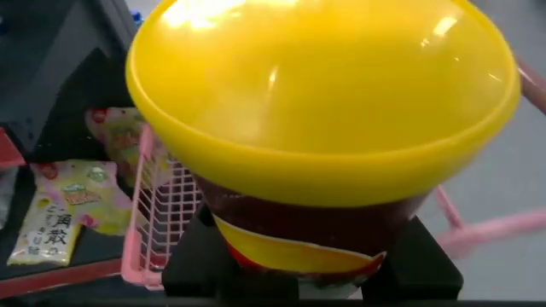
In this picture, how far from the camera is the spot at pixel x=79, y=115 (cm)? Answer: Approximately 65.2 cm.
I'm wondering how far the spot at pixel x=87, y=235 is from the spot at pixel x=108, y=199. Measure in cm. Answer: I'd say 17.0 cm.
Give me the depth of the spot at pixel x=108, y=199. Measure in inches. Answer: Around 21.9 in.
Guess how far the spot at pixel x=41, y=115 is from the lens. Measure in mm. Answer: Estimated at 319 mm.
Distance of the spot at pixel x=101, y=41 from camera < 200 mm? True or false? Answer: False.
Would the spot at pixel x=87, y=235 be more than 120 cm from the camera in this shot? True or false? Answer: False.
